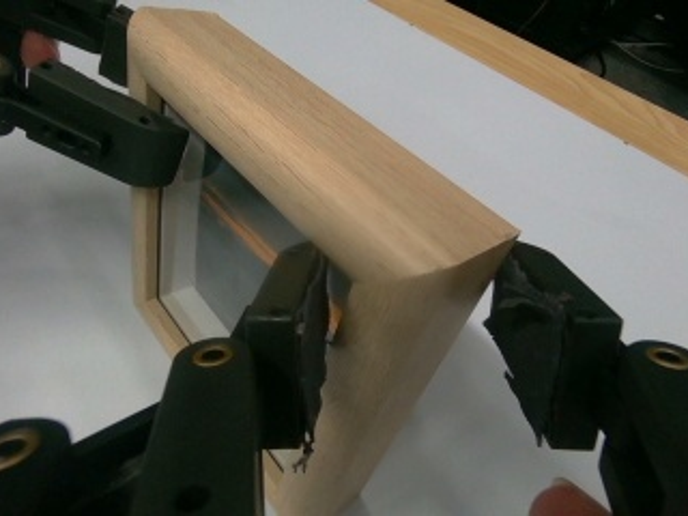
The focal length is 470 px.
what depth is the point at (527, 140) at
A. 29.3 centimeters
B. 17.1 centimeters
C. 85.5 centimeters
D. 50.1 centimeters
A.

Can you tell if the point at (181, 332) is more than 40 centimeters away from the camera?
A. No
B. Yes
A.

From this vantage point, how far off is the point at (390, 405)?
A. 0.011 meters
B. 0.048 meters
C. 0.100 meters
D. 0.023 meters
C.

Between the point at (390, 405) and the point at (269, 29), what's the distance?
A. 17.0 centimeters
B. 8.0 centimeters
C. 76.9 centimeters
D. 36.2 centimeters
D.

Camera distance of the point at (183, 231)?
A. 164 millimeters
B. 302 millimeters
A.

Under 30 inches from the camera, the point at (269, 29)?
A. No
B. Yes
B.

